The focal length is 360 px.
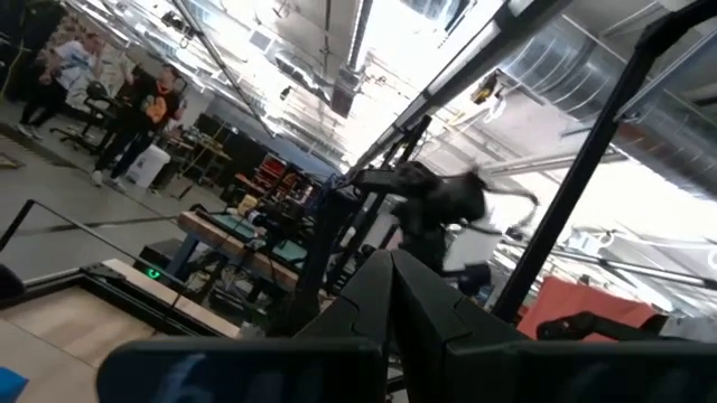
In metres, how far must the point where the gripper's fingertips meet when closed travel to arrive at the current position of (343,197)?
0.687

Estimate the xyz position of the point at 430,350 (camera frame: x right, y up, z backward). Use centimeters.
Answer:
(1.3, -2.7, -6.8)

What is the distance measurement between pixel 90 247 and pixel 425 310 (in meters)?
3.460

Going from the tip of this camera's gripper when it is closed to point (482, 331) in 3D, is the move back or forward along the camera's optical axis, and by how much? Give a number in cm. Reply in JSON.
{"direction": "back", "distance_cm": 4.9}

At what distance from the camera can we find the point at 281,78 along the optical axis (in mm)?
5138

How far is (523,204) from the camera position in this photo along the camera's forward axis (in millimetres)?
4649

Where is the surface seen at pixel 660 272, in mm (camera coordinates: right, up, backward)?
(3352, -763, -4008)

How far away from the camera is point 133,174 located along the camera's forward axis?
15.786 ft

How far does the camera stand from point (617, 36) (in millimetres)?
2163

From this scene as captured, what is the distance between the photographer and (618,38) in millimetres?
2166

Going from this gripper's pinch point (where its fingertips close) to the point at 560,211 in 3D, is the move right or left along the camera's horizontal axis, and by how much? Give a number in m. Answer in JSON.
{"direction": "right", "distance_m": 0.405}

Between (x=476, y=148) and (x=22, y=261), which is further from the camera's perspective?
(x=476, y=148)

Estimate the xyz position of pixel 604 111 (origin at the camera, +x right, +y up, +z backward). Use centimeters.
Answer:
(51.9, 19.8, -76.5)

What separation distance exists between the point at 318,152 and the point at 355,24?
220.1 centimetres

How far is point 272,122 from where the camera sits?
519.6 cm

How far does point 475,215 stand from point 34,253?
2.887 m

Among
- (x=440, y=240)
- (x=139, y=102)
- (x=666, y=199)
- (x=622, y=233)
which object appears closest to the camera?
(x=440, y=240)

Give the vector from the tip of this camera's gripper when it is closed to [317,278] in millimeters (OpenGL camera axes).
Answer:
(-97, -129, -621)

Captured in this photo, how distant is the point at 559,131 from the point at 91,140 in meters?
5.645

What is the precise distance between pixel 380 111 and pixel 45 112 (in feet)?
13.575

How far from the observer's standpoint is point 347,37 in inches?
159.98

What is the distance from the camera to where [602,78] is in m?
2.175

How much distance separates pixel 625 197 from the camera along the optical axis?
3.540 m

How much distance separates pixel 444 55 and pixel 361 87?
6.717 ft

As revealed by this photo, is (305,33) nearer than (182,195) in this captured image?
Yes

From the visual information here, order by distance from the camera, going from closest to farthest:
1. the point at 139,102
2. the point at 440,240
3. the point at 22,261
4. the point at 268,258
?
the point at 440,240 < the point at 268,258 < the point at 22,261 < the point at 139,102
